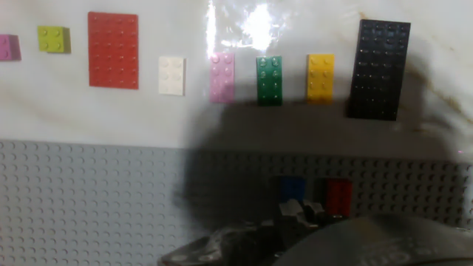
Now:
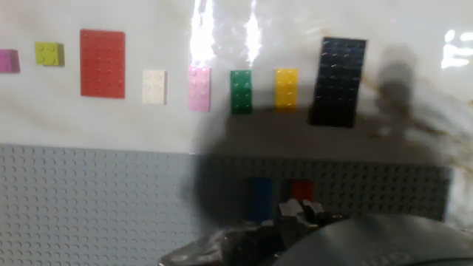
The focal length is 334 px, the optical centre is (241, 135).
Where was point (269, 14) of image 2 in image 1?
out of view
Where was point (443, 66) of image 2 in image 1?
out of view
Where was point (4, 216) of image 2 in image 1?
out of view
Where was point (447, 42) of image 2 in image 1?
out of view
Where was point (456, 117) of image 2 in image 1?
out of view
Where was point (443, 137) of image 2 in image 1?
out of view
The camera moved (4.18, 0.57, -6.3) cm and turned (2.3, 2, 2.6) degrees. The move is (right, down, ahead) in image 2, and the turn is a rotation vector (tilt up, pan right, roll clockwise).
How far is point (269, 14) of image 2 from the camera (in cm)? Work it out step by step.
Match in image 1: out of view, so can't triangulate
Estimated depth ≈ 27.9 cm
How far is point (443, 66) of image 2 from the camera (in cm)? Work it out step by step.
Match in image 1: out of view, so can't triangulate
Estimated depth ≈ 29.1 cm
